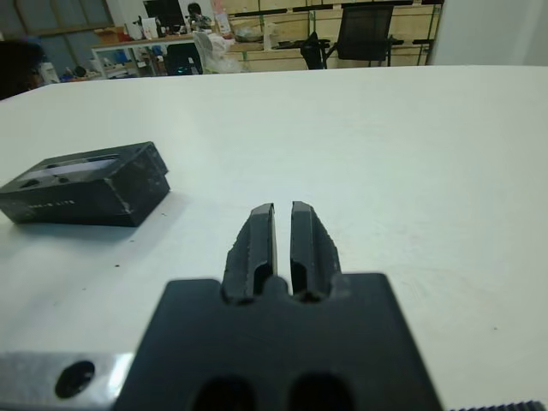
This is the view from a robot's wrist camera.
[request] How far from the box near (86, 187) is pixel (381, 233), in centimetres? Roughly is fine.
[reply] 18 cm
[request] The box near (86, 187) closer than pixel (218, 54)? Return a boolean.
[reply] True
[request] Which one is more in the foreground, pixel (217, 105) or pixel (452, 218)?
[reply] Pixel (452, 218)
